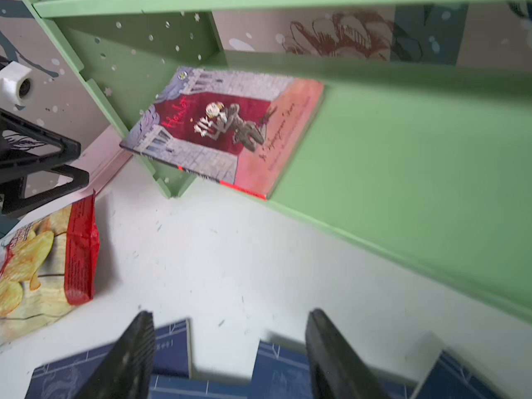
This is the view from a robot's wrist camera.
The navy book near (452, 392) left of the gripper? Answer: No
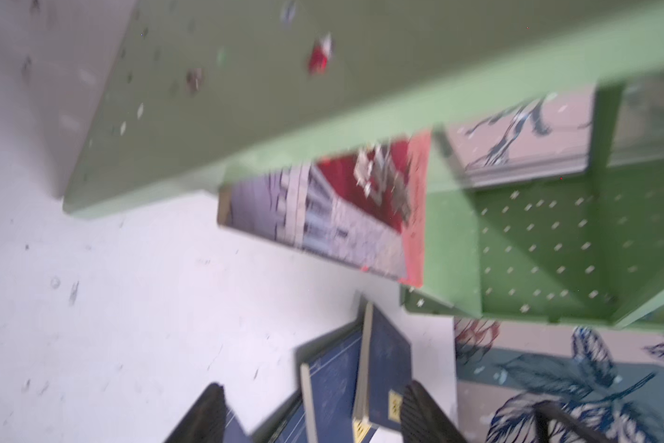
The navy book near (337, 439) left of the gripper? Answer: No
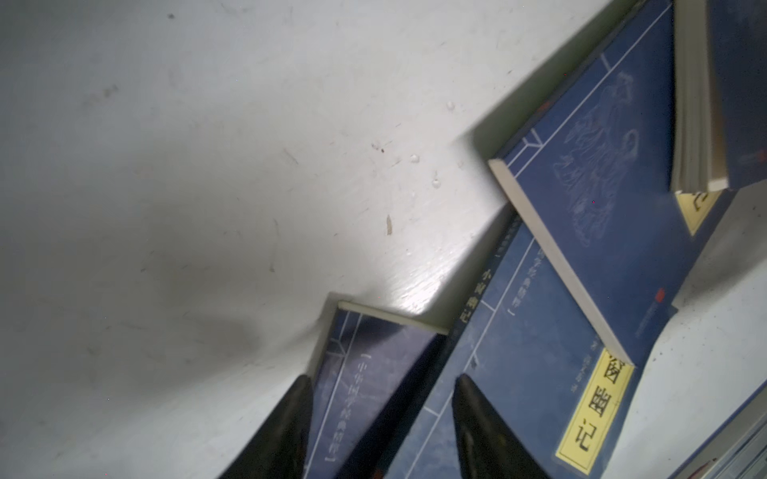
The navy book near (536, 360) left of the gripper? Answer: No
